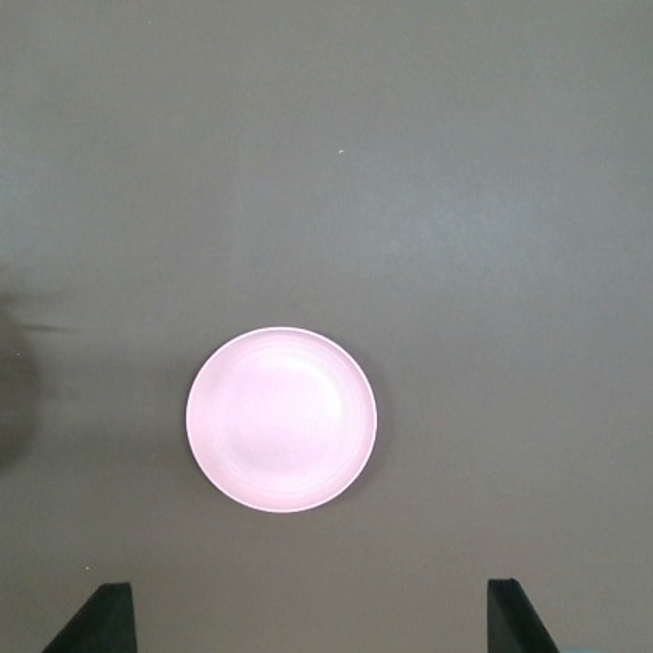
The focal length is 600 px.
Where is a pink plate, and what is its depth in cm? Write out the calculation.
Location: (279, 414)
Opposite edges: (186, 419), (376, 419)
Size in pixels = 376 − 186 = 190 px
True size ≈ 19.7 cm
Distance from the camera = focal length × true size / size in pixels = 600 × 19.7 / 190 = 62.2 cm
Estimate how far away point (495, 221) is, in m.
0.629
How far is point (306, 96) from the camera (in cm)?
60.5
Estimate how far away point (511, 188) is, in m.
0.625
